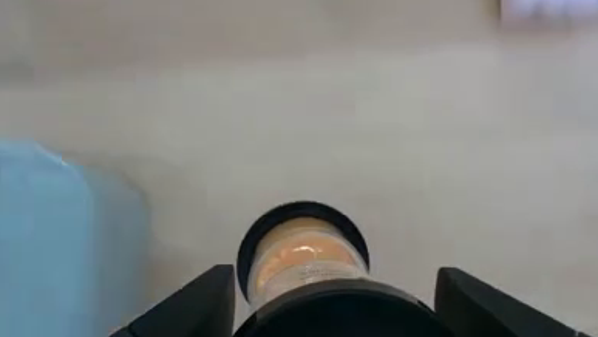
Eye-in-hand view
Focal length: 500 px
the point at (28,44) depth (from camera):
0.272 m
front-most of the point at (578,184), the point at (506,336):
the point at (506,336)
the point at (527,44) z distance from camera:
0.265 m
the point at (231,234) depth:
0.265 m
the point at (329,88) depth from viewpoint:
0.267 m
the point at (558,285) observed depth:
0.260 m
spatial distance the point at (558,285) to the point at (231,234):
0.174 m
